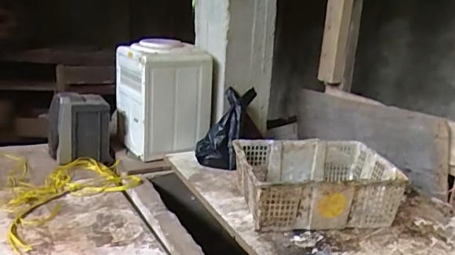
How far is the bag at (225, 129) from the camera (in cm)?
167.6
